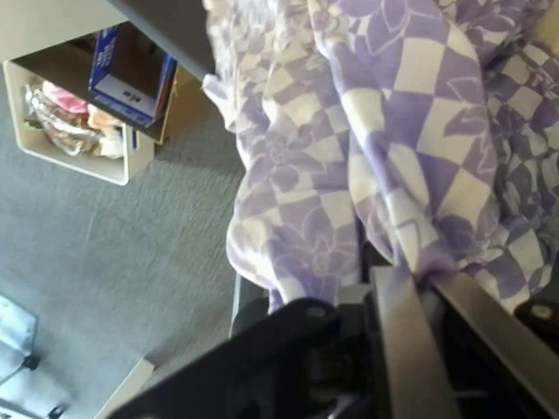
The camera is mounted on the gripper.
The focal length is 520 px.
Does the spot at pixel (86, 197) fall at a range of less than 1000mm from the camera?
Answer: No
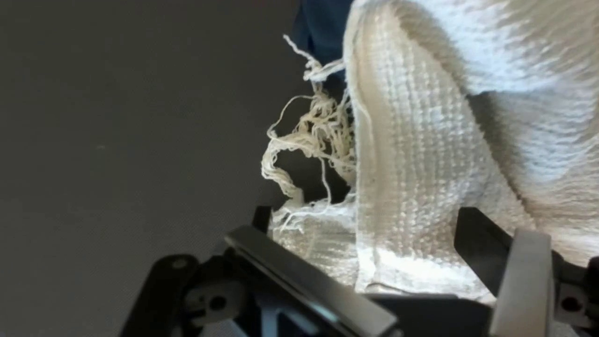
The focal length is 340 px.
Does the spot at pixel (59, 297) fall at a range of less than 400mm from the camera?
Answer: Yes
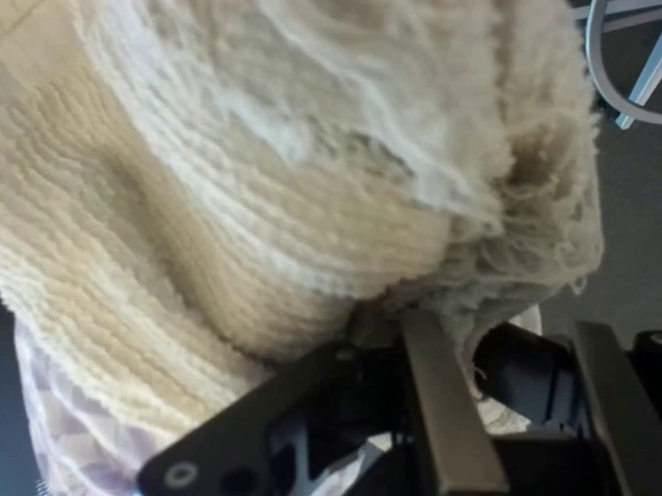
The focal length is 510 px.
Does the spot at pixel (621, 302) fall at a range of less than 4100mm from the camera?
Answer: Yes
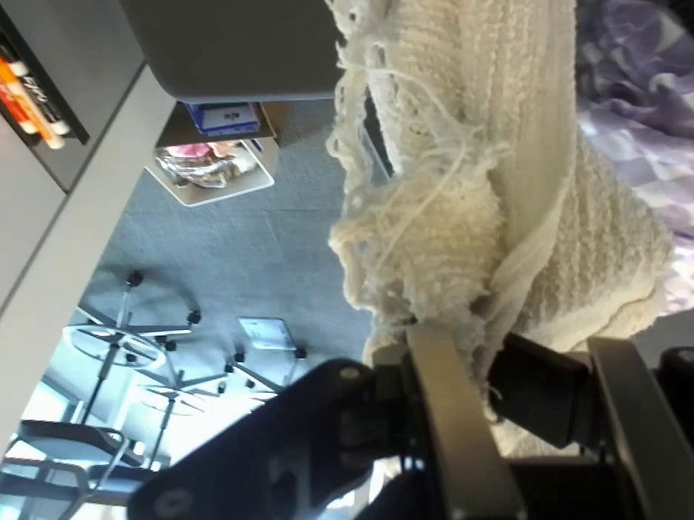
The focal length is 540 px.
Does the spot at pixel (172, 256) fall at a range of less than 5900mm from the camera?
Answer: Yes
